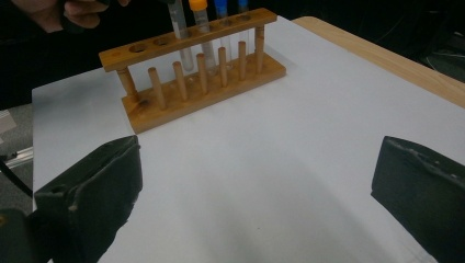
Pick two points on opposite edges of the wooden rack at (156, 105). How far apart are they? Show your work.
True size ≈ 19.4 cm
Edge pixels: (127, 90), (263, 45)
Size in pixels = √((263 − 127)² + (90 − 45)²) = 143 px
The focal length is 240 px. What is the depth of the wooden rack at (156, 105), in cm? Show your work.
Distance = focal length × true size ÷ size in pixels = 240 × 19.4 ÷ 143 = 32.6 cm
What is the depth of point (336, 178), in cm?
24.8
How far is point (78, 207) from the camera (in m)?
0.058
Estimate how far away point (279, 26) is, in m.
0.504
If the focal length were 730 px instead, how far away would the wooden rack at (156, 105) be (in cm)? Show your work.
Distance = focal length × true size ÷ size in pixels = 730 × 19.4 ÷ 143 = 99.0 cm
